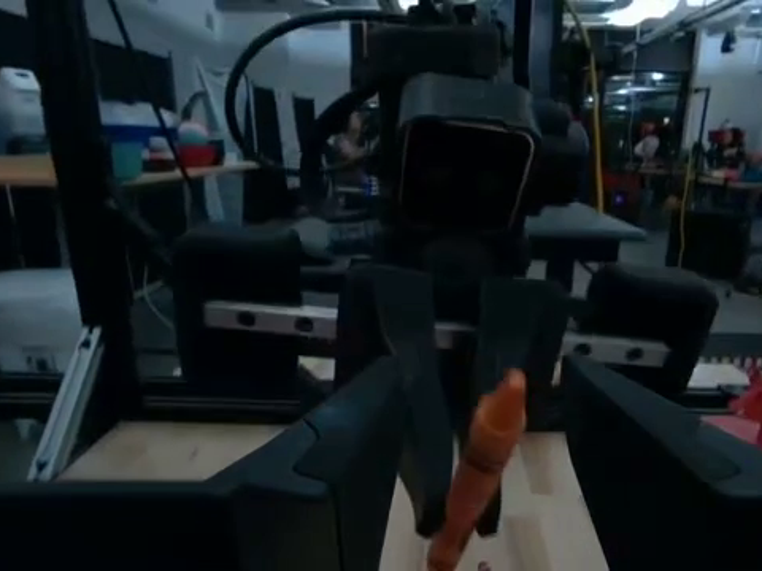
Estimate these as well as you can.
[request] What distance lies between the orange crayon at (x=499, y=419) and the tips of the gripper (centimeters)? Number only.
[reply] 2.6
